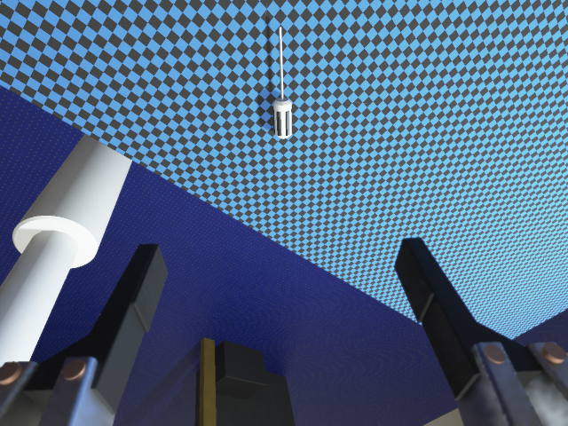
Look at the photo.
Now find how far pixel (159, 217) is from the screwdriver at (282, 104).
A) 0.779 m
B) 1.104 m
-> B) 1.104 m
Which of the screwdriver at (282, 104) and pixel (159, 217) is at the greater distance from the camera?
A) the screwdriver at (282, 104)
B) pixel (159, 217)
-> B) pixel (159, 217)
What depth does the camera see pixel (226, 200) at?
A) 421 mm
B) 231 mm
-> A) 421 mm
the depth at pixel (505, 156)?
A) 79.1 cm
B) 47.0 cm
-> B) 47.0 cm
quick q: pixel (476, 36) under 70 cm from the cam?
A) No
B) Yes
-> B) Yes
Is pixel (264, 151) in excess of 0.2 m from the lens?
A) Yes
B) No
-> A) Yes
